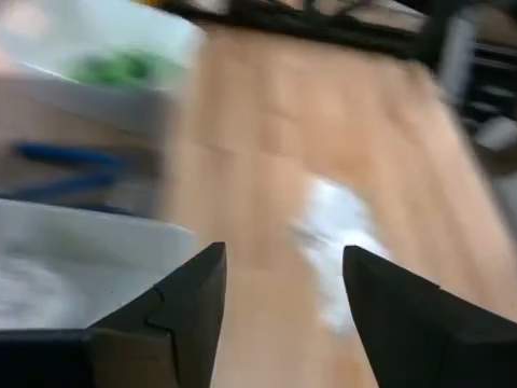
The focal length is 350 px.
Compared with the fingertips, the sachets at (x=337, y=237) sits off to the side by 3.1 inches to the right.
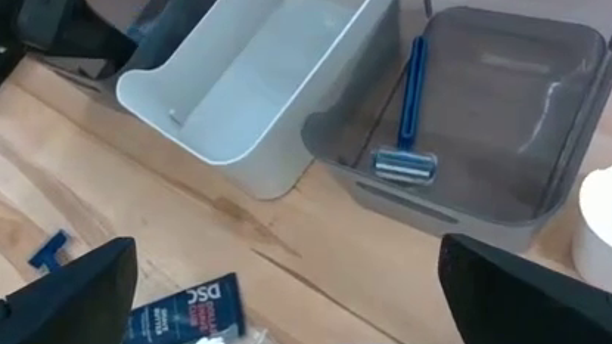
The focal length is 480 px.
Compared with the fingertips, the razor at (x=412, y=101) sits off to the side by 4.0 inches to the right.
